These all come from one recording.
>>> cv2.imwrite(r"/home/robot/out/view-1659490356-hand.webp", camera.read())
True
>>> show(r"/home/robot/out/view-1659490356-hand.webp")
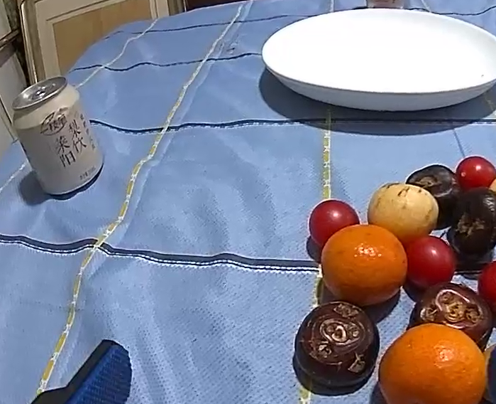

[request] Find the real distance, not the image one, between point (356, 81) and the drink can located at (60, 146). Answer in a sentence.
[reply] I get 11.2 inches.
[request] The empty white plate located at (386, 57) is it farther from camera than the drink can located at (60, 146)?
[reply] yes
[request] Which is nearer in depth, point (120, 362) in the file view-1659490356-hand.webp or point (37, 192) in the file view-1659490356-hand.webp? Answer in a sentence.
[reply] That's point (120, 362) in the file view-1659490356-hand.webp.
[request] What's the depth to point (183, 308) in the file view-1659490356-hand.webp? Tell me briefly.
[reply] About 9.7 inches.
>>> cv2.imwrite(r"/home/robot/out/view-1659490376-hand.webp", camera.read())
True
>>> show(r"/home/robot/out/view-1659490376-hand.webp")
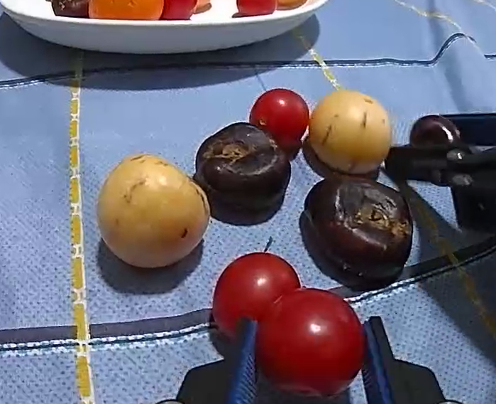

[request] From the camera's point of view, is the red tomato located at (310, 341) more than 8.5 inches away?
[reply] no
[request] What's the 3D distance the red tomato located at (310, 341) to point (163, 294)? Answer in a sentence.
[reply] That's roughly 2.7 inches.
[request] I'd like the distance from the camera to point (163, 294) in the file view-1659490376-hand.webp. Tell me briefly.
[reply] Estimated at 6.0 inches.
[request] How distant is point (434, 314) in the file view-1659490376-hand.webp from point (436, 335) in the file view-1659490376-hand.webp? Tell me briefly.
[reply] Roughly 0.4 inches.
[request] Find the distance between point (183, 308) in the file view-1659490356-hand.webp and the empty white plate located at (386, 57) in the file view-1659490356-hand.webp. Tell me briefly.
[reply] Somewhere around 13.9 inches.
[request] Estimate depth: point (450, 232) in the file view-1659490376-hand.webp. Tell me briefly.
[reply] About 7.5 inches.
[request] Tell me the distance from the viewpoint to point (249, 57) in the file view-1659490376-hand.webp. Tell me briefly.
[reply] Looks like 10.7 inches.
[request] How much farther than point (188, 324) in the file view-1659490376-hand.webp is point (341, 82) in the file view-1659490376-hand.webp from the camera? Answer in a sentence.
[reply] Point (341, 82) in the file view-1659490376-hand.webp is 4.8 inches farther back.
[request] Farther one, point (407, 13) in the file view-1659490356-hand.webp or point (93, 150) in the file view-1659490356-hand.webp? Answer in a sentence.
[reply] It would be point (407, 13) in the file view-1659490356-hand.webp.
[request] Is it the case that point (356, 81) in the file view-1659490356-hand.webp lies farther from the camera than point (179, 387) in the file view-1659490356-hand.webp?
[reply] yes
